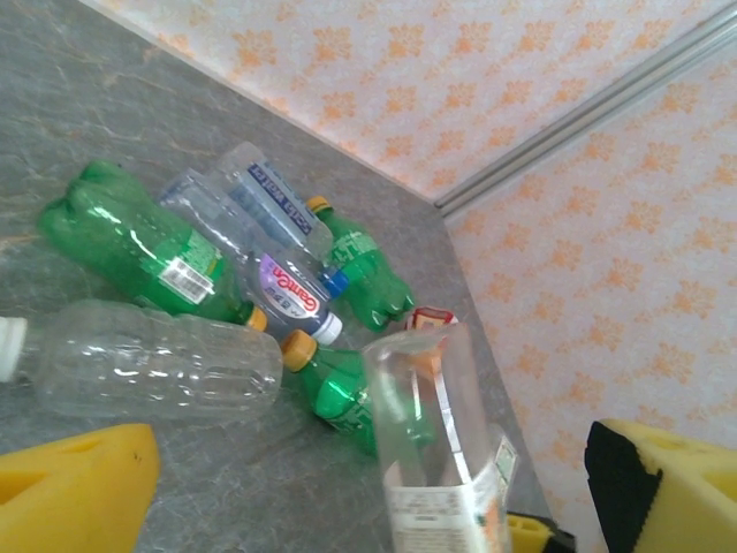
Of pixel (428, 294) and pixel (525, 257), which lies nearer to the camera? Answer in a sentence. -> Pixel (428, 294) is the nearer one.
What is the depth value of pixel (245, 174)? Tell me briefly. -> About 14.9 in from the camera.
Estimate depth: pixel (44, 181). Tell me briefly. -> 11.9 in or so.
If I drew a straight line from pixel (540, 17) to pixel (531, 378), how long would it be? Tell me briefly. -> Looks like 21.1 in.
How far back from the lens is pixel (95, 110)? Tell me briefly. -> 14.2 in, roughly.
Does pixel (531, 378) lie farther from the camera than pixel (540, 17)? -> yes
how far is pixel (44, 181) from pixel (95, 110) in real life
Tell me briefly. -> Best guess: 3.6 in.
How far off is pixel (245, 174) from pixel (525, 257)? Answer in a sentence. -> They're about 22.5 in apart.
